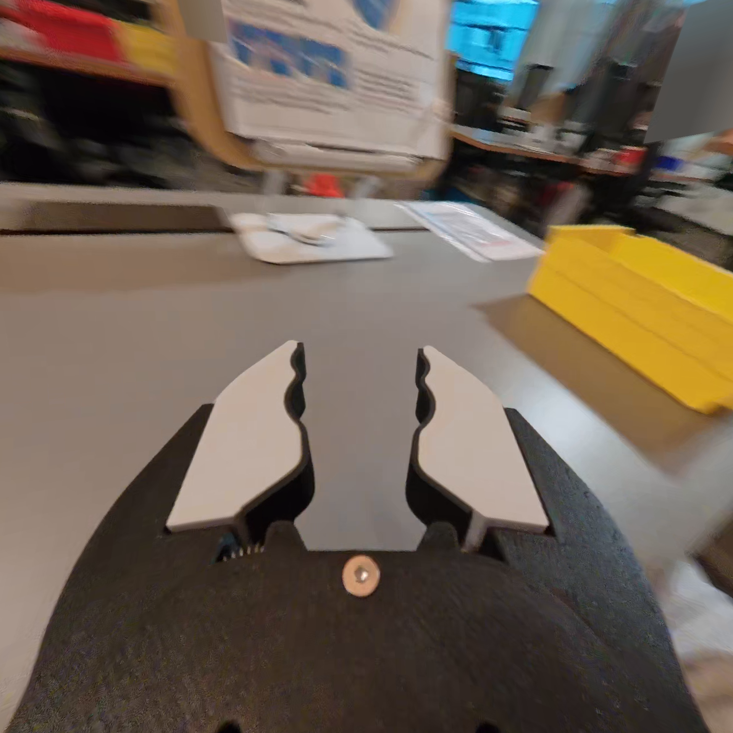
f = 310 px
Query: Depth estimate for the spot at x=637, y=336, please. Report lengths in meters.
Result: ~0.394 meters.
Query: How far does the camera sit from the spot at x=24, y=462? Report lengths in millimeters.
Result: ~200 millimeters.
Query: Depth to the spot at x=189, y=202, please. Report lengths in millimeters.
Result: ~530 millimeters.
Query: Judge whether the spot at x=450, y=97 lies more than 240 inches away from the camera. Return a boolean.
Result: False
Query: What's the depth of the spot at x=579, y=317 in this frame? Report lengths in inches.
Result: ~17.9 inches.
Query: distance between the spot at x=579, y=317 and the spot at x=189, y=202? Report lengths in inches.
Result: ~25.9 inches.
